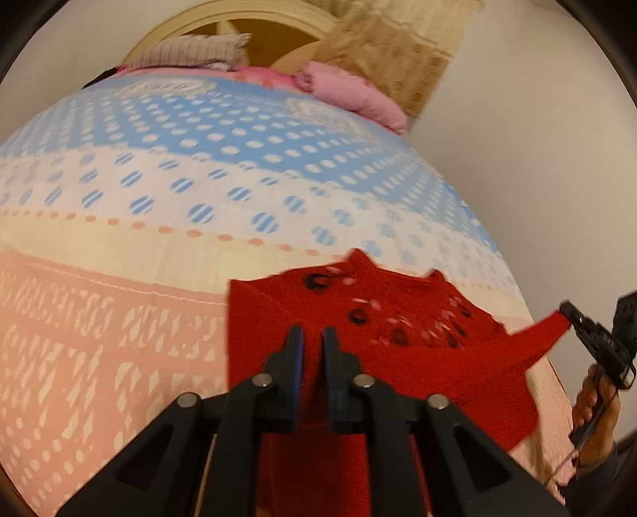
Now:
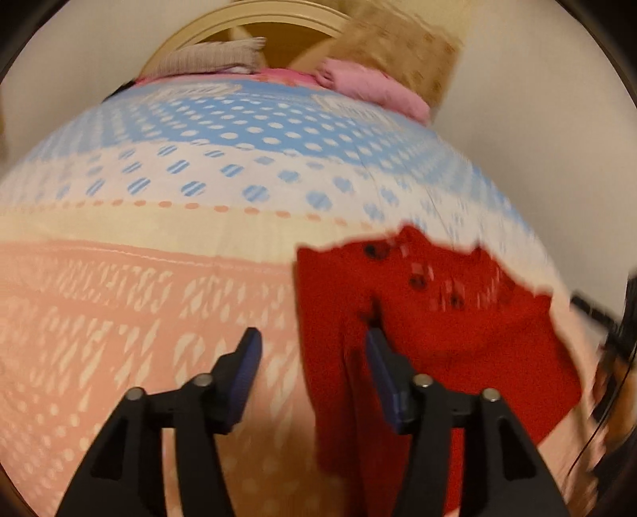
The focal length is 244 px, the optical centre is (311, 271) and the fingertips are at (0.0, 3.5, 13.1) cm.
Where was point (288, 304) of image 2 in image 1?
[219, 338]
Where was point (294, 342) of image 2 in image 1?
[222, 378]
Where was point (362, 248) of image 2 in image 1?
[302, 278]
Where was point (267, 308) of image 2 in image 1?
[199, 341]
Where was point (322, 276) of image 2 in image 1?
[254, 309]
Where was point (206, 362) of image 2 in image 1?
[142, 391]
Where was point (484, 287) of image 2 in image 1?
[434, 319]
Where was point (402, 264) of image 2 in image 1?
[344, 295]
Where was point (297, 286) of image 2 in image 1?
[228, 319]
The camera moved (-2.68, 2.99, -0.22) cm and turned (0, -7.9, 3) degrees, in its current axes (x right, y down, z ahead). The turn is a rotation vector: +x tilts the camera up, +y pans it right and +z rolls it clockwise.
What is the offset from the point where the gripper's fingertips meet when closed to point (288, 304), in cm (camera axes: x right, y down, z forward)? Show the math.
Match in image 1: (219, 338)
Lens distortion: too large to triangulate
Estimated depth ≈ 18.7 cm
Right of the camera = (x - centre x) · depth / focal length = (288 - 311) · 18.7 / 244 = -1.8 cm
Down from the camera = (y - centre y) · depth / focal length = (304 - 271) · 18.7 / 244 = 2.5 cm
From the fingertips = (right, down, depth) - fingertips = (-1.8, 2.5, 18.7) - (0.0, 3.5, 13.1) = (-1.8, -1.0, 5.6) cm
Would the fingertips close on that exact spot? no
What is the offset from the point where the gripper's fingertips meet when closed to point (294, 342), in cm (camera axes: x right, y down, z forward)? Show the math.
Match in image 1: (222, 378)
Lens distortion: too large to triangulate
Estimated depth ≈ 16.8 cm
Right of the camera = (x - centre x) · depth / focal length = (294 - 311) · 16.8 / 244 = -1.2 cm
Down from the camera = (y - centre y) · depth / focal length = (342 - 271) · 16.8 / 244 = 4.9 cm
From the fingertips = (right, down, depth) - fingertips = (-1.2, 4.9, 16.8) - (0.0, 3.5, 13.1) = (-1.2, 1.4, 3.7) cm
Would the fingertips close on that exact spot? no
